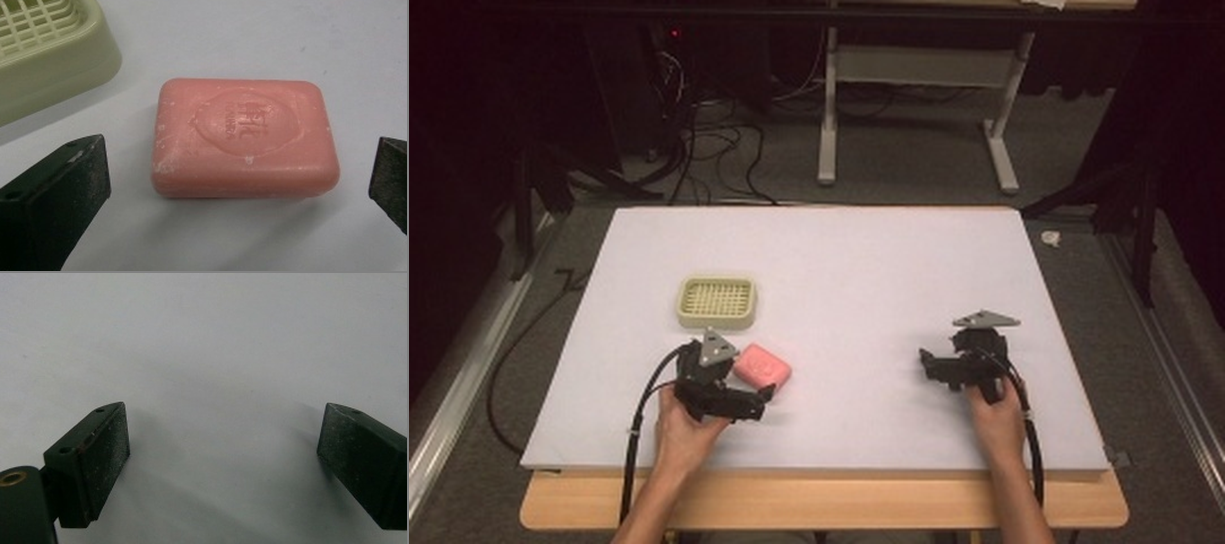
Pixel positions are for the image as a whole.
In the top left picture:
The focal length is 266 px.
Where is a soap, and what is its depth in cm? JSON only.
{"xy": [245, 139], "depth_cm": 10.6}
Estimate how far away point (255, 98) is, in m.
0.12
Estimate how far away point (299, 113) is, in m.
0.11
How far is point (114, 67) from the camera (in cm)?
15.4
